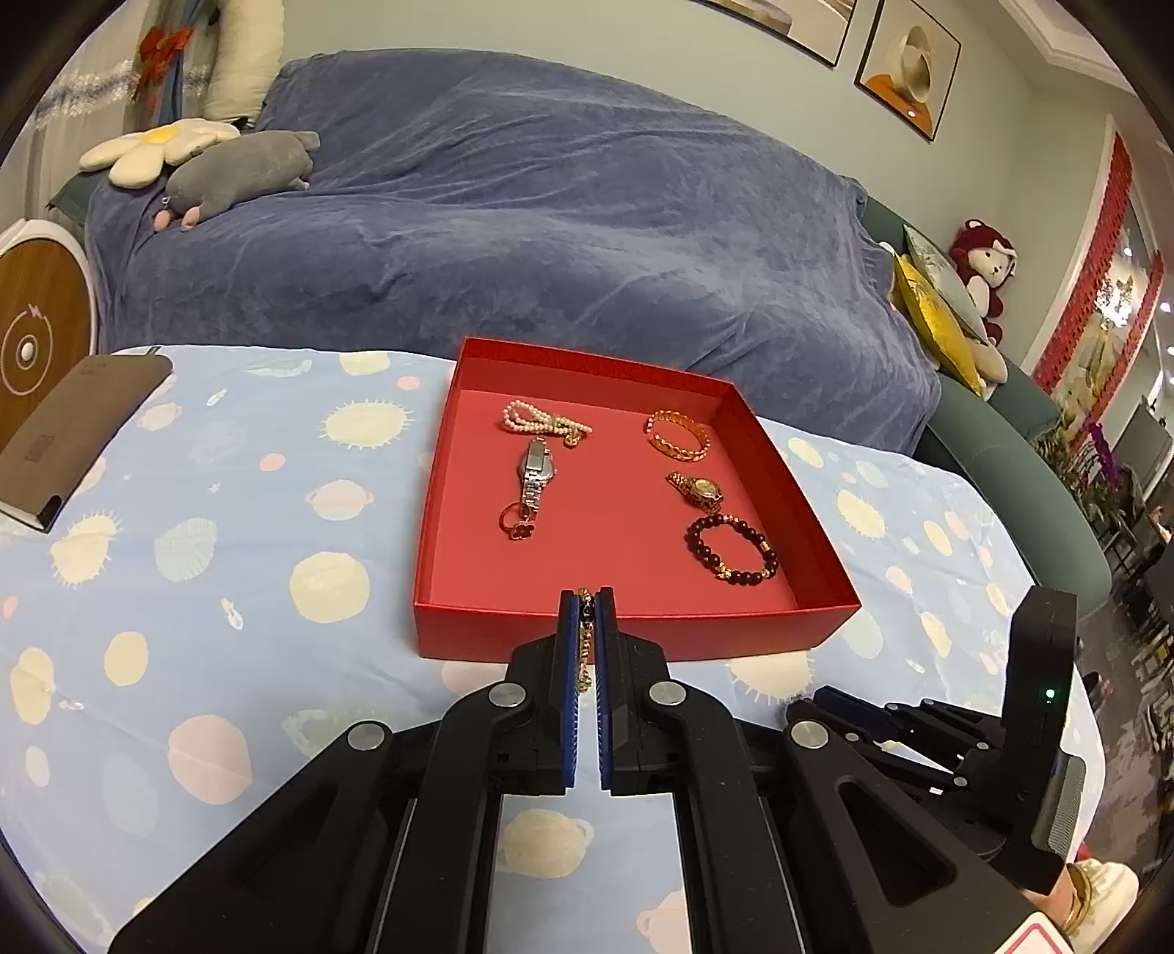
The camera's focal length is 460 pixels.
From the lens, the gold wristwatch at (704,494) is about 0.32 m away.
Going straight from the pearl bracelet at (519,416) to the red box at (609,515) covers 0.10 m.
